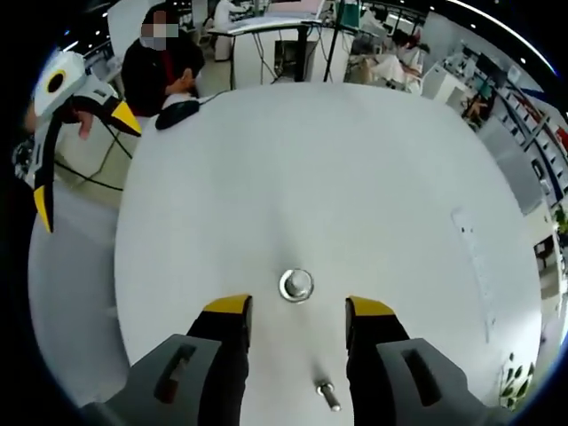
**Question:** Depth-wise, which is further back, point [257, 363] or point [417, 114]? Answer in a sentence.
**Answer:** Point [417, 114], it's more distant.

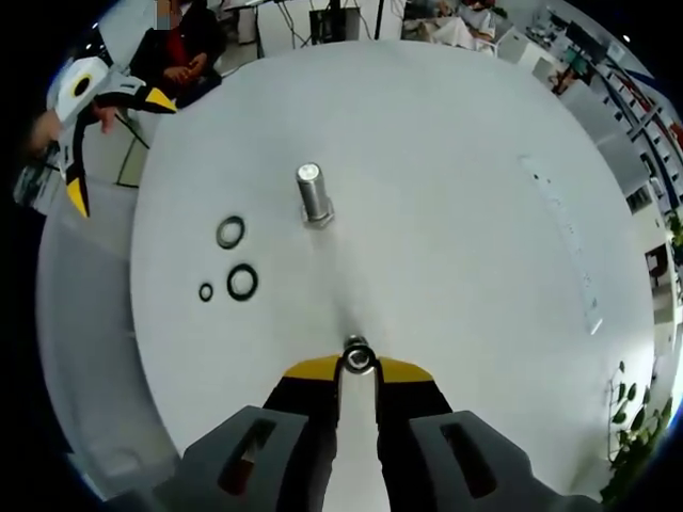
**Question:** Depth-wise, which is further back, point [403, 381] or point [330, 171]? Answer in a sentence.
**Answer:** Point [330, 171], it's more distant.

